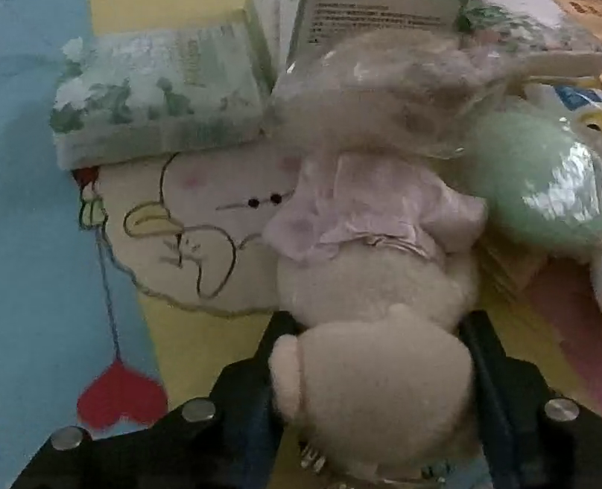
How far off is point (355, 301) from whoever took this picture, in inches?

4.1 in.

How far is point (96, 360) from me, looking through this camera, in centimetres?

12.4 cm.

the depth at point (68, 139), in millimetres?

137 mm.

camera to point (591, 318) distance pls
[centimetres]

15.7 cm.

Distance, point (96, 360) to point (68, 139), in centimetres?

7.1 cm.

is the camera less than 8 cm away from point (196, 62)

No.

